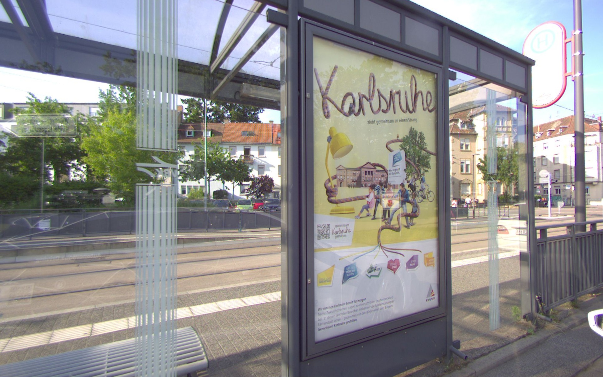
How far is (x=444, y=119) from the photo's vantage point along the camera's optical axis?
96.5 inches

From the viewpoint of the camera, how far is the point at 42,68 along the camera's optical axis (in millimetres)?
2561

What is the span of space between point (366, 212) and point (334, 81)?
804 millimetres

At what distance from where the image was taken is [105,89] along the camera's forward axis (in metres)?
1.26

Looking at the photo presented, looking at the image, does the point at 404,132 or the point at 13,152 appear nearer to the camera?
the point at 404,132

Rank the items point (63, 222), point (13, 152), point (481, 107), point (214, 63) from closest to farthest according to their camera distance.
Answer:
point (214, 63)
point (481, 107)
point (63, 222)
point (13, 152)

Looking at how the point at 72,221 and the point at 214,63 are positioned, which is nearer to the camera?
the point at 214,63

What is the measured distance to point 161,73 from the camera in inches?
50.7

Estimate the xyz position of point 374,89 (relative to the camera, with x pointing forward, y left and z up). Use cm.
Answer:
(210, -48, 67)

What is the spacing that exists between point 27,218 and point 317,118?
40.8 ft

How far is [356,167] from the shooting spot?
1.98 meters

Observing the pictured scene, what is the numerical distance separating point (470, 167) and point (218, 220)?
2103 inches

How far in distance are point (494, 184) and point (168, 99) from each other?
285 centimetres

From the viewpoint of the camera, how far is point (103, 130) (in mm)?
1290

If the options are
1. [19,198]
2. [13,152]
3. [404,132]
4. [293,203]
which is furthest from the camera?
[13,152]

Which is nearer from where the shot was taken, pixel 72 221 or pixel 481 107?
pixel 481 107

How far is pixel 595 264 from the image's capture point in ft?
13.8

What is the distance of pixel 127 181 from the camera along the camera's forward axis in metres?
1.37

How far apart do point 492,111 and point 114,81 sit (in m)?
2.93

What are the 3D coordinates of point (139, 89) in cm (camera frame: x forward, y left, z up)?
(125, 67, 39)

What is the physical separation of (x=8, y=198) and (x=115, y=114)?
2409 centimetres

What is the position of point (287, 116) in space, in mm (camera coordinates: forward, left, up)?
(1585, 85, 365)

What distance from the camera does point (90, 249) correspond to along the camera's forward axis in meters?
8.56
